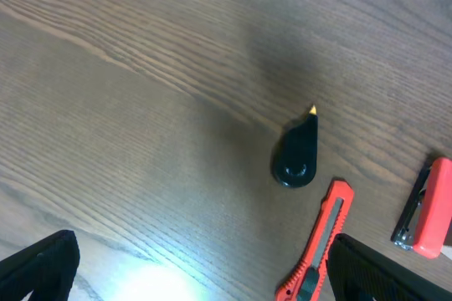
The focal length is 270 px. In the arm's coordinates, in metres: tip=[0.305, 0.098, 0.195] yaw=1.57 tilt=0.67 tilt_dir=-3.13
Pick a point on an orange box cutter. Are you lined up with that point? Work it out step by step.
Orange box cutter: pixel (300, 288)
Going straight down, the gripper lands at: (202, 222)
Offset right in the picture ≈ 0.100 m
Offset up in the picture ≈ -0.064 m
Picture right, in the arm's axes = (cos(yaw), sin(yaw)) = (cos(1.57), sin(1.57)) = (0.001, 1.000)
Picture up, in the arm's axes = (-sin(yaw), cos(yaw)) = (-1.000, 0.001)
Move = offset right × picture right + offset up × picture up = 0.100 × (0.001, 1.000) + (-0.064) × (-1.000, 0.001) = (0.064, 0.100) m
Goal = tip + move = (0.305, 0.098) + (0.064, 0.100) = (0.369, 0.198) m
Distance to move = √(0.064² + 0.100²) = 0.119 m
Lined up (within 0.02 m)? 0.119 ≥ 0.02, so no
